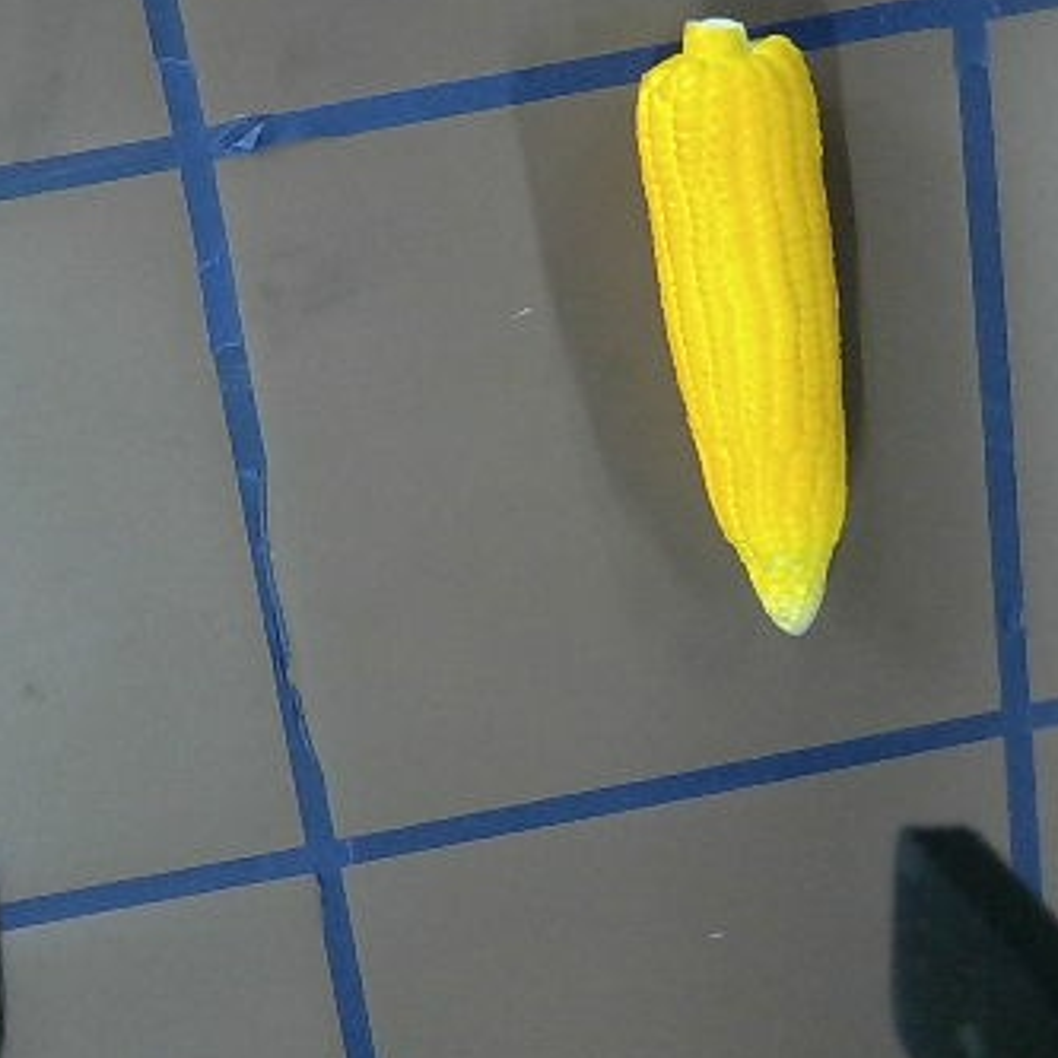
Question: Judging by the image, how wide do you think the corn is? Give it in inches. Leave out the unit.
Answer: 1.9

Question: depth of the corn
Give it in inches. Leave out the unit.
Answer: 16.0

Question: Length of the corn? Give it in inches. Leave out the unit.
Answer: 7.5

